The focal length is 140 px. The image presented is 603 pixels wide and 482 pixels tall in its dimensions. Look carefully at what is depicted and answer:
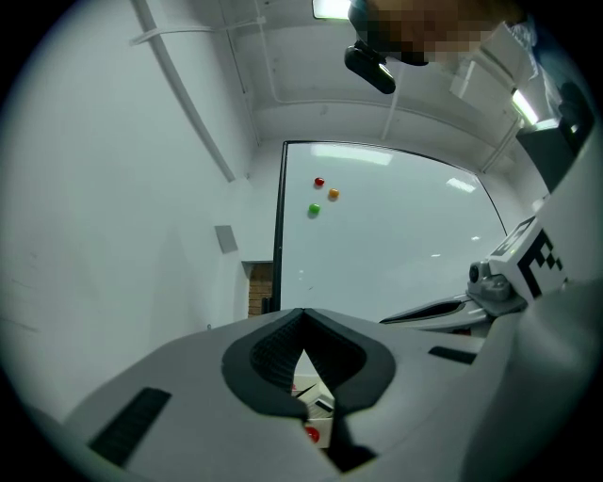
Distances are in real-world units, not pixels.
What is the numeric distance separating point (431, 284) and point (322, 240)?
0.311 metres

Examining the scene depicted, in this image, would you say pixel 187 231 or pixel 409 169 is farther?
pixel 187 231

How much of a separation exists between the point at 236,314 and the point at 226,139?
1328mm

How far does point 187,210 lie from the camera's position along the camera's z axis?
66.5 cm

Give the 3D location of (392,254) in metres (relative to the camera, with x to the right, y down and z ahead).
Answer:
(0.222, 0.033, 0.315)

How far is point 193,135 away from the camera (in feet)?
2.078

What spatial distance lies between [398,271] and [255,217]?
1.065 m

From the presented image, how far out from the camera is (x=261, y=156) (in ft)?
4.724

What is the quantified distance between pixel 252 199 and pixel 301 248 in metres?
1.065

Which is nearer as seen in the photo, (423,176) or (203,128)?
(423,176)

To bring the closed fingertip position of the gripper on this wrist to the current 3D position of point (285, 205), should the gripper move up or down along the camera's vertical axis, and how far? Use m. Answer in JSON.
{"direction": "up", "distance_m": 0.149}

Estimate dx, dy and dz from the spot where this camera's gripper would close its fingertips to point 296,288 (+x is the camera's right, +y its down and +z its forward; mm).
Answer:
(-20, 47, 182)

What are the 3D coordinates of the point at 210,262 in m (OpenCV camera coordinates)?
(-0.607, 0.138, 0.845)

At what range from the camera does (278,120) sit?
4.497 ft

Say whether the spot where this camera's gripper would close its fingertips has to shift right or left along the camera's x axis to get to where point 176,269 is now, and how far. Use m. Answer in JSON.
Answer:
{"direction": "left", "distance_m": 0.637}

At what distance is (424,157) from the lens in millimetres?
481

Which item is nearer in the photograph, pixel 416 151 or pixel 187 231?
pixel 187 231

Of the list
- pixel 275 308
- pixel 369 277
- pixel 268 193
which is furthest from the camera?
pixel 268 193

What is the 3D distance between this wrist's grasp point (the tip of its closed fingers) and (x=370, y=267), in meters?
0.246

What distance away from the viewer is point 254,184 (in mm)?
1277

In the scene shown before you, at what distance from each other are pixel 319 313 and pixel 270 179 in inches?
54.80

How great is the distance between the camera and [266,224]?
1.099m

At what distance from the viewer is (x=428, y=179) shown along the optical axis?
1.386 feet

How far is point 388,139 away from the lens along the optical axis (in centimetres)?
150.4

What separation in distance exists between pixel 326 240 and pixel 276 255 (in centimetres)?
12.1

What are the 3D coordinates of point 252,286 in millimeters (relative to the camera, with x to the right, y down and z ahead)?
(-373, 344, 1020)

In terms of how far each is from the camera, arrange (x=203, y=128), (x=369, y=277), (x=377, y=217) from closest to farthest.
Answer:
(x=369, y=277)
(x=377, y=217)
(x=203, y=128)
